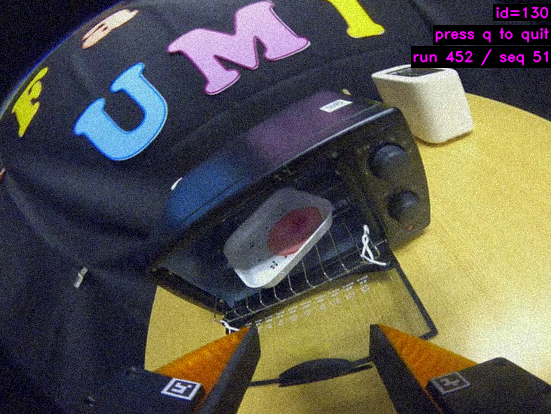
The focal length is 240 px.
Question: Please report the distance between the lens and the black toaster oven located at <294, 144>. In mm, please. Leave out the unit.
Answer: 207

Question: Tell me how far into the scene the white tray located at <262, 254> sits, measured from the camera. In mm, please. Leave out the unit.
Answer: 301

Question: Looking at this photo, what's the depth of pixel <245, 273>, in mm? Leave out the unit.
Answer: 288

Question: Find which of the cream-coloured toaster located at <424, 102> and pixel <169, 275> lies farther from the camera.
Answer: cream-coloured toaster located at <424, 102>

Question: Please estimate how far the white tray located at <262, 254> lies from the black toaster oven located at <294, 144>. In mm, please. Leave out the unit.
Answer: 168

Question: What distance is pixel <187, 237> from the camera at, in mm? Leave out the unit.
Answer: 225

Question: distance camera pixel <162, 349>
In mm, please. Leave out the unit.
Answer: 438

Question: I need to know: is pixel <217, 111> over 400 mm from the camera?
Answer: Yes

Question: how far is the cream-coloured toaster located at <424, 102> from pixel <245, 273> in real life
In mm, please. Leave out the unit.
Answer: 426

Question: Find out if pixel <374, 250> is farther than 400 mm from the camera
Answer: No

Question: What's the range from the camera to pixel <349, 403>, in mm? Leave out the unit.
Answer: 163

